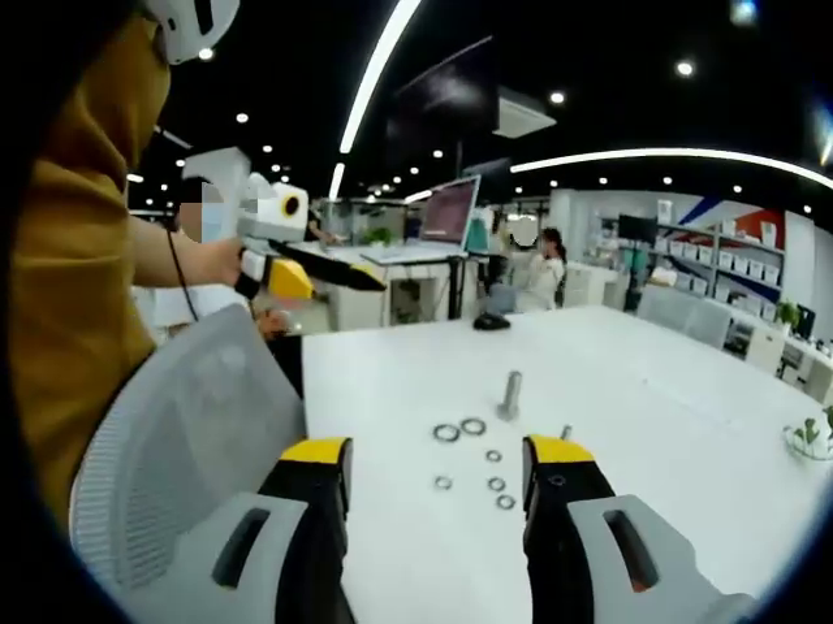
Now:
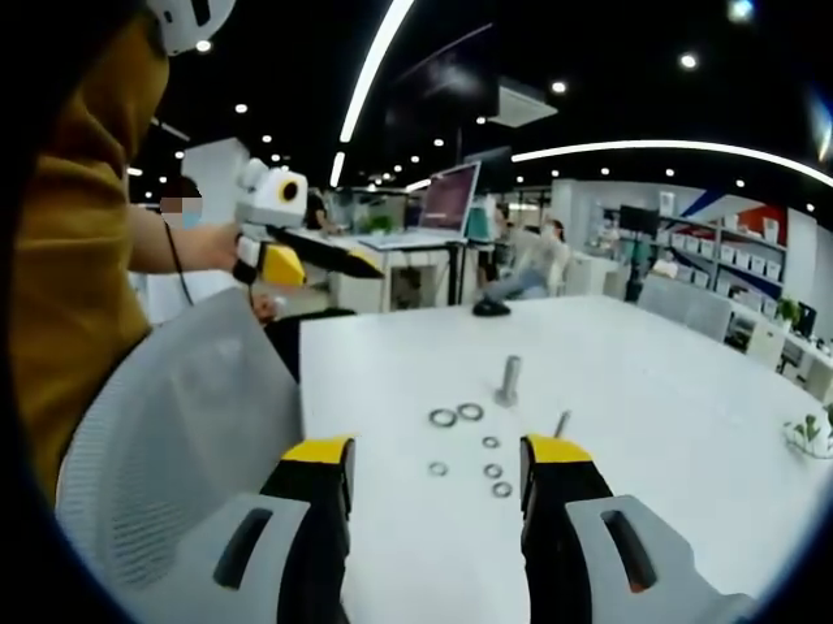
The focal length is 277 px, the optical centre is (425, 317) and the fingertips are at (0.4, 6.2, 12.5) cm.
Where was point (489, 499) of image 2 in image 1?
[492, 511]
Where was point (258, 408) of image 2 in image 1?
[262, 424]
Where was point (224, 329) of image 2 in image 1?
[228, 345]
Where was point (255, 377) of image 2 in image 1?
[260, 393]
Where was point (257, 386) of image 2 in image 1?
[261, 402]
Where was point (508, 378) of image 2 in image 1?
[510, 393]
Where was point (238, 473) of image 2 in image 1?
[241, 480]
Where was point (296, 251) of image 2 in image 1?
[302, 265]
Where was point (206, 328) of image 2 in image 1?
[210, 345]
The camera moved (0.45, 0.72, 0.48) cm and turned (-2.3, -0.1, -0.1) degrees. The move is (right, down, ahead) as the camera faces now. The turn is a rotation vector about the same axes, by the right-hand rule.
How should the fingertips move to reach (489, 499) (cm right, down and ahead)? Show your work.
Match in image 1: (492, 511)
Lens distortion: too large to triangulate
Depth by eye ≈ 20.6 cm
Right of the camera ≈ 5.7 cm
Down from the camera ≈ 16.5 cm
Offset = (right, down, depth) - fingertips = (5.7, 16.5, 20.6) - (0.4, 6.2, 12.5) = (5.3, 10.3, 8.1) cm
If I closed now, would that point be between the fingertips? no
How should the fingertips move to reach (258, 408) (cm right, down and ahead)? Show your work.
Match in image 1: (262, 424)
Lens distortion: too large to triangulate
Depth by eye ≈ 26.0 cm
Right of the camera ≈ -19.0 cm
Down from the camera ≈ 10.4 cm
Offset = (right, down, depth) - fingertips = (-19.0, 10.4, 26.0) - (0.4, 6.2, 12.5) = (-19.4, 4.2, 13.5) cm
If I closed now, would that point be between the fingertips? no
